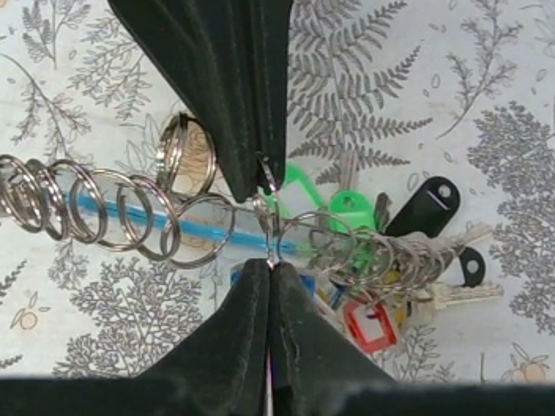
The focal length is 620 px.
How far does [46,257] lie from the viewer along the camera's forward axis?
28.5cm

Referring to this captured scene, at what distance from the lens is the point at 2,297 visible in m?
0.278

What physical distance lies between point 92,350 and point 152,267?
45mm

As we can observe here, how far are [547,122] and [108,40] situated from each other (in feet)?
0.771

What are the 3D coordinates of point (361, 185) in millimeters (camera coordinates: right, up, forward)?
(42, 11, 306)

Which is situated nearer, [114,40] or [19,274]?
[19,274]

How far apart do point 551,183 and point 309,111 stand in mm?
128

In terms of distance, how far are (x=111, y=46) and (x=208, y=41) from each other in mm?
197

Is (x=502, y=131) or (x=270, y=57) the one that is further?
(x=502, y=131)

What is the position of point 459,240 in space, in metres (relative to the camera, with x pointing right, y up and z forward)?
(0.087, -0.015, 0.298)

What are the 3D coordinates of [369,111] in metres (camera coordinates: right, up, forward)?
(0.048, 0.050, 0.319)

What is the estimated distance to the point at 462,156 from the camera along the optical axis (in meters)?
0.314

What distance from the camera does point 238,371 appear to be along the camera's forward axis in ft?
0.271

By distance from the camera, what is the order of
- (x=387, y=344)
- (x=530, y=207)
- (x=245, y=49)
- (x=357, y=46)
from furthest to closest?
1. (x=357, y=46)
2. (x=530, y=207)
3. (x=387, y=344)
4. (x=245, y=49)

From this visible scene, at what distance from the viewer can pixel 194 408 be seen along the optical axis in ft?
0.132

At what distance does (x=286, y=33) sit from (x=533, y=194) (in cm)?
20.9

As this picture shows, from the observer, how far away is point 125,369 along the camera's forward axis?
27.2 centimetres

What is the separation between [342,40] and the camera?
331 mm

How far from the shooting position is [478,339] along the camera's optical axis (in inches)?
11.27

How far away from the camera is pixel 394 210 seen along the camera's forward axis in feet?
0.994

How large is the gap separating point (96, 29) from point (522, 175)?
23.3 centimetres

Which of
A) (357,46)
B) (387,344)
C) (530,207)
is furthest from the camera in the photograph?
(357,46)

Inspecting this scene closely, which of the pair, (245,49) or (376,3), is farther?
(376,3)
